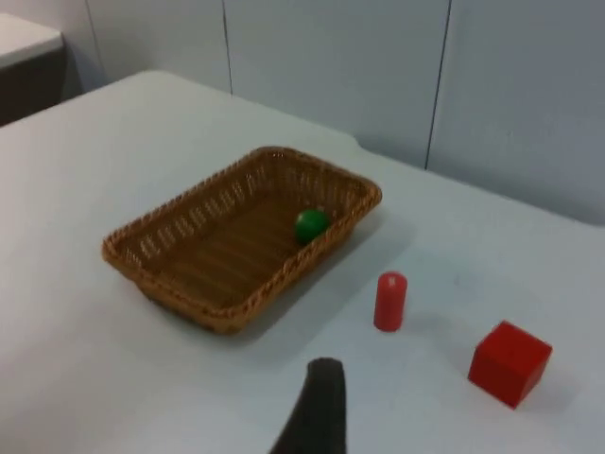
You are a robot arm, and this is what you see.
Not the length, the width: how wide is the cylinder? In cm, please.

2.8 cm

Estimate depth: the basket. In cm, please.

54.5 cm

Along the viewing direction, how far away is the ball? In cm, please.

66.1 cm

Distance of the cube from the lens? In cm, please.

49.9 cm

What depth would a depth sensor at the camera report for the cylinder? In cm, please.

56.3 cm

